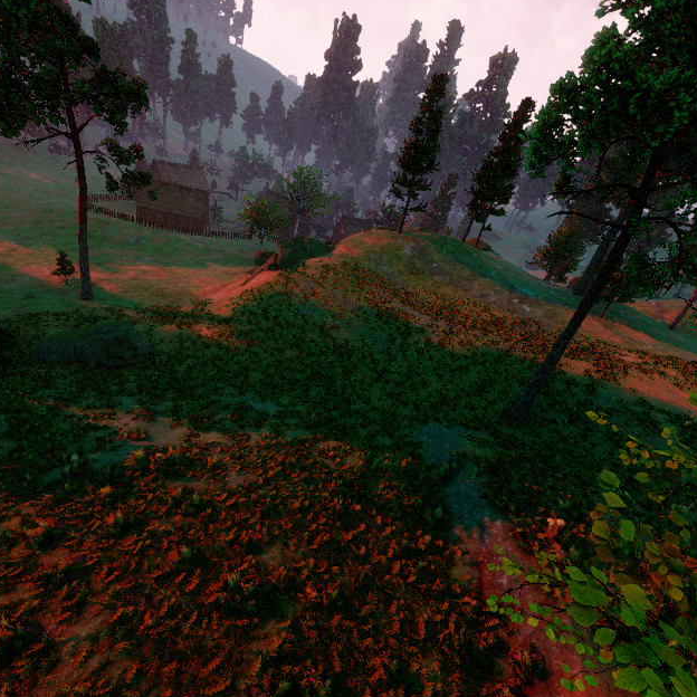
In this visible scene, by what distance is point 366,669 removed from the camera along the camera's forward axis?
255 inches

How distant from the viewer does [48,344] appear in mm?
22198

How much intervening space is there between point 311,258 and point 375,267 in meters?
7.38

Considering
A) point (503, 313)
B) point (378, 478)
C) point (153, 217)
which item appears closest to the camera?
point (378, 478)

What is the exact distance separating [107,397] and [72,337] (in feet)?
22.9

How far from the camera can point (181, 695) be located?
5.46 metres

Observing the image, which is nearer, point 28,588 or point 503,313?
point 28,588

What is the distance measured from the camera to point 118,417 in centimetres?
1623

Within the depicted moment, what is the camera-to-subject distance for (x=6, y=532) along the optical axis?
28.8 ft

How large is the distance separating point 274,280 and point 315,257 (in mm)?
6345

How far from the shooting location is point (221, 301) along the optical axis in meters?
35.7

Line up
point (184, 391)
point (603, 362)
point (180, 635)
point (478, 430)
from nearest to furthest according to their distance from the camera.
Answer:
point (180, 635) → point (478, 430) → point (184, 391) → point (603, 362)

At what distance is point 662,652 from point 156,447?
546 inches

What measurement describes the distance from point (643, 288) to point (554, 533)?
862 cm

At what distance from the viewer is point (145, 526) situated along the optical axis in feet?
29.1

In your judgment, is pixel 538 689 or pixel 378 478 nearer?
pixel 538 689

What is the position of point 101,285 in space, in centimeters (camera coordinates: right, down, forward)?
(-2766, -706, 4021)

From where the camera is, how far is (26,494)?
1026 cm

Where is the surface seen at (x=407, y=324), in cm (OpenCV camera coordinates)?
(481, -197, 2929)

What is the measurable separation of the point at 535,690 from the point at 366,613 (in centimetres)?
335

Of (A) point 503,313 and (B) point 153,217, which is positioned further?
(B) point 153,217

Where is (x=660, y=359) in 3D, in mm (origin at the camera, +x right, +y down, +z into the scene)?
(24975, 845, 28431)

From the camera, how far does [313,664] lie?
20.7 feet
